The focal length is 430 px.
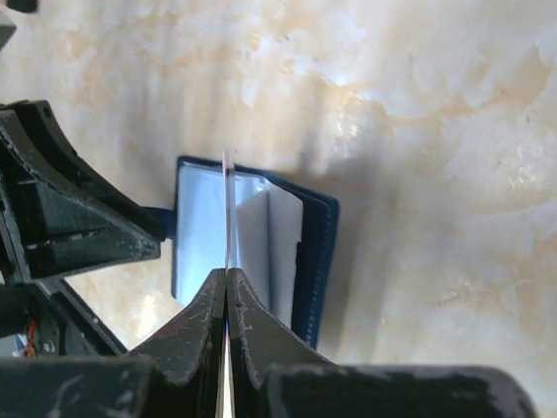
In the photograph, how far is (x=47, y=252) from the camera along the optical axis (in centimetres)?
23.9

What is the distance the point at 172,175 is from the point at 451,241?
0.190 metres

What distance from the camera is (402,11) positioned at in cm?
18.5

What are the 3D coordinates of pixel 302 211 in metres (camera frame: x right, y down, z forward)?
(0.011, 0.002, 0.219)

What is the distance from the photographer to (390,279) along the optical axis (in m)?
0.202

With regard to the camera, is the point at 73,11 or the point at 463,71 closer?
the point at 463,71

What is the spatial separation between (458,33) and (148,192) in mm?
229

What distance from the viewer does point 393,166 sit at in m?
0.195

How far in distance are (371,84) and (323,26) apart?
40mm

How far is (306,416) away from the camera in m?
0.031

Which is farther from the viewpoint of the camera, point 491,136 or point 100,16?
point 100,16

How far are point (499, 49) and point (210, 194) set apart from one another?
16.0 cm

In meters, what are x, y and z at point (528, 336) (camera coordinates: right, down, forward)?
(0.094, 0.049, 0.169)

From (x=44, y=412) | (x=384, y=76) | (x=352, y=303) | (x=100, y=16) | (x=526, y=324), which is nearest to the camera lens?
(x=44, y=412)

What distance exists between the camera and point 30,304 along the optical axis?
1.584 ft

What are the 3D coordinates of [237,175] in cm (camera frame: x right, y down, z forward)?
(-2.5, -2.0, 24.9)

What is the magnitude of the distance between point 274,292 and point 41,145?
0.557 feet

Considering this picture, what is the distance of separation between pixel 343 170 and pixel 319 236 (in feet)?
0.115

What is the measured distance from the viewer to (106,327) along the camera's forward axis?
392mm

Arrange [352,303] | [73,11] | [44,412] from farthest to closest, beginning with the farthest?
[73,11]
[352,303]
[44,412]

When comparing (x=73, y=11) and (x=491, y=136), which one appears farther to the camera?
(x=73, y=11)

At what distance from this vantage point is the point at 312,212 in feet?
0.723

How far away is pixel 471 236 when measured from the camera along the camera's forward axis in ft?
0.583
